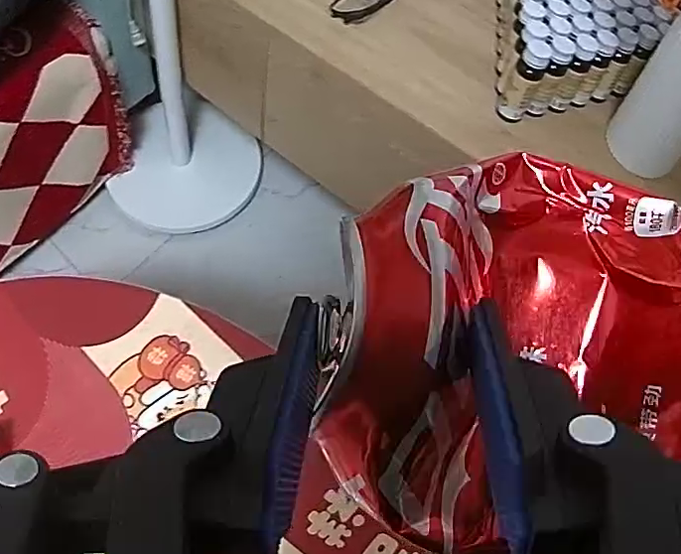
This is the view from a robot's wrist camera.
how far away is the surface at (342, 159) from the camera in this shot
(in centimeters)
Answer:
80.8 centimeters
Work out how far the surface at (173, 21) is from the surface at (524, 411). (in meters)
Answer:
0.854 meters
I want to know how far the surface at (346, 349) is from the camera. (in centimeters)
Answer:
11.7 centimeters
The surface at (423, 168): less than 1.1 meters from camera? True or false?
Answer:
true
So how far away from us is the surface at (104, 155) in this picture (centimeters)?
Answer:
97.5 centimeters
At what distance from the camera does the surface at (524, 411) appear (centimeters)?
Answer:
8.5 centimeters
